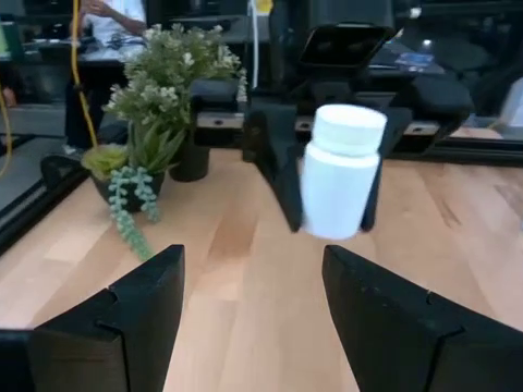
The bottle at [342, 158] lies at roughly 18.7 cm from the camera.
The cap at [350, 125] is approximately 3.5 cm in width.
